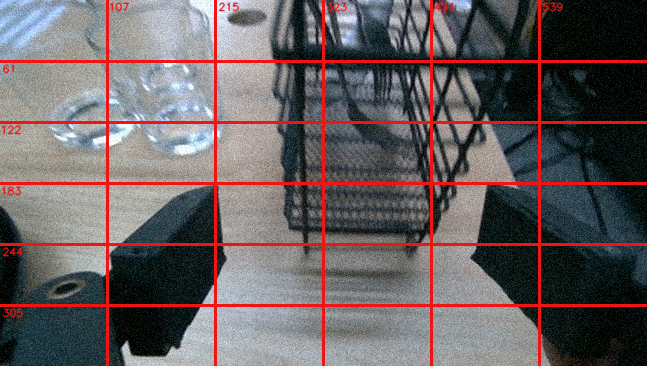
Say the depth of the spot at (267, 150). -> 25.8 centimetres.
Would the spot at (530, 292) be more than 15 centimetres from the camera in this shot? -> No.
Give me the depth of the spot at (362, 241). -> 20.6 centimetres.
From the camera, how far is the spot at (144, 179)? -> 23.7 centimetres.
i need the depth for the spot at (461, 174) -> 24.4 centimetres.
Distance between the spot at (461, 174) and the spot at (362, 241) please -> 9.7 centimetres.
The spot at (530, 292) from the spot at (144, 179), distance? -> 24.0 centimetres.
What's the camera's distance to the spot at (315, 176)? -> 24.0 centimetres.
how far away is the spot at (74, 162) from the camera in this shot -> 24.7 centimetres.
